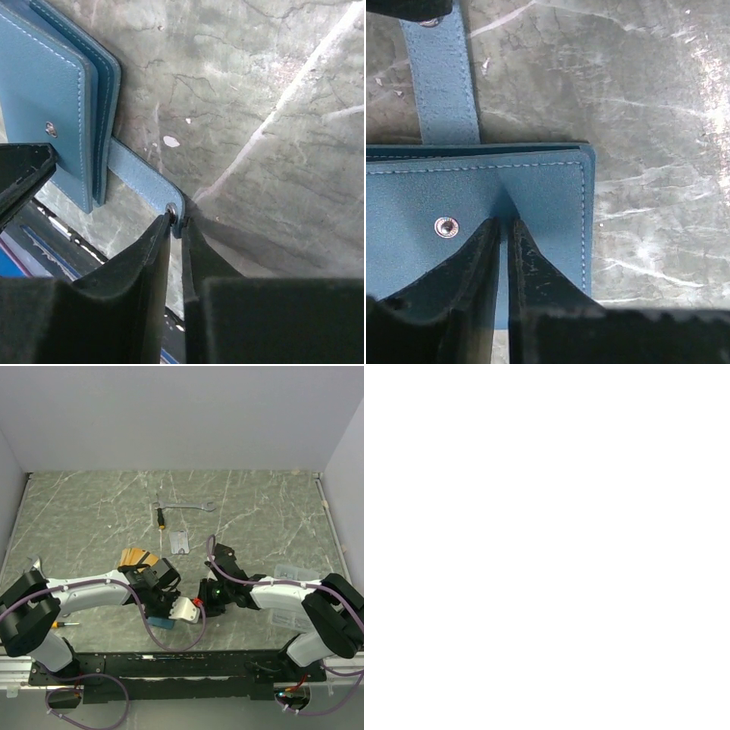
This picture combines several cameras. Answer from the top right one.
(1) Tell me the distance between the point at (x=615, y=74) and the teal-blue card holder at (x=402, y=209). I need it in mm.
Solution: 88 millimetres
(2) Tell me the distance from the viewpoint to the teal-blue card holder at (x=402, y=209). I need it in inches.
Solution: 5.7 inches
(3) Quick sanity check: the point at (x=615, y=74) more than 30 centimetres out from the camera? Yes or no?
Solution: no
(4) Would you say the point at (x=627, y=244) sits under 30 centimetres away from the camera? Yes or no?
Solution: yes
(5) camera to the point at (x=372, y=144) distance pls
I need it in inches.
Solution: 6.1 inches
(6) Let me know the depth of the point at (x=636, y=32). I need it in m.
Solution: 0.138 metres
